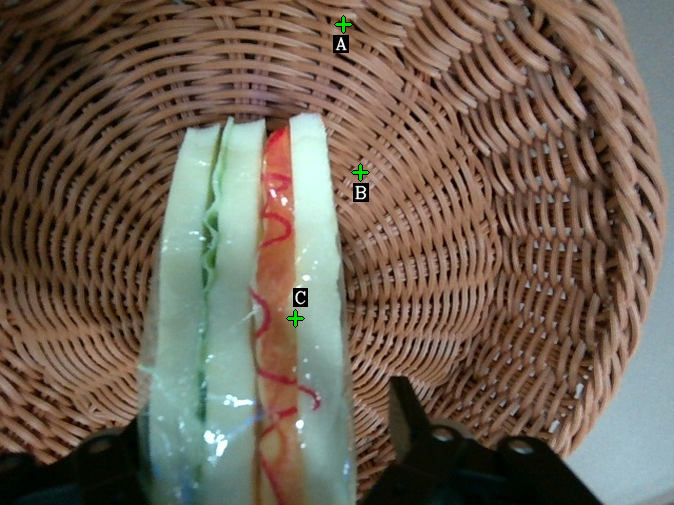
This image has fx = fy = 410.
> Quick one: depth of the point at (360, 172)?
15.7cm
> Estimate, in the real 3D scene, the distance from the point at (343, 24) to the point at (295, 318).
10.2cm
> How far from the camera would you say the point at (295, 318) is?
10.6cm
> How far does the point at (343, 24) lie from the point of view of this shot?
14.0cm
